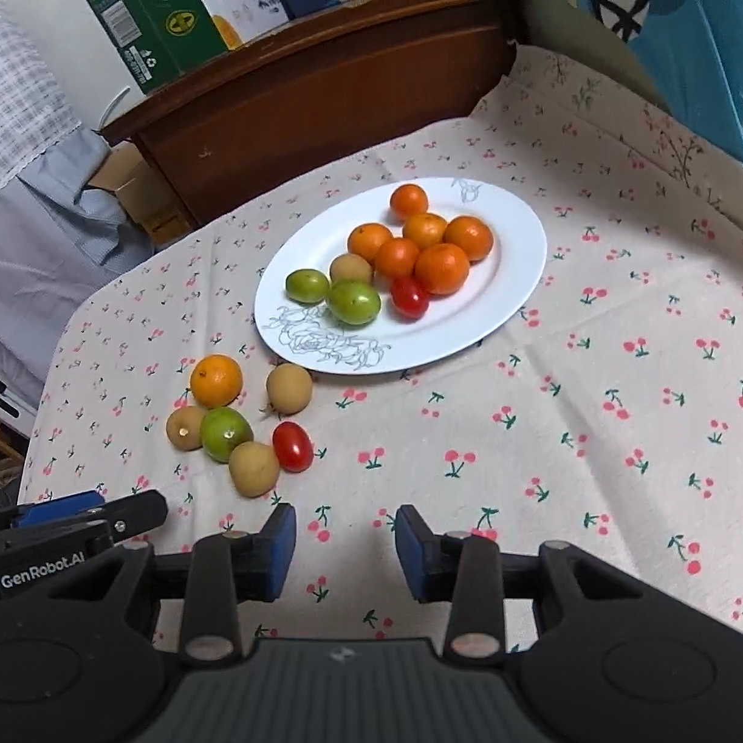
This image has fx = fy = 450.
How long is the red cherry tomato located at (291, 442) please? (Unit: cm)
2.7

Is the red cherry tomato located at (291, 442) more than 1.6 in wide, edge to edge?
No.

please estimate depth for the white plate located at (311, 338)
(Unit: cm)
27.5

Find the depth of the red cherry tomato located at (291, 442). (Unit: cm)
22.9

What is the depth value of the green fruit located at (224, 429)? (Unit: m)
0.244

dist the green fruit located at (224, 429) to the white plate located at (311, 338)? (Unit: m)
0.078

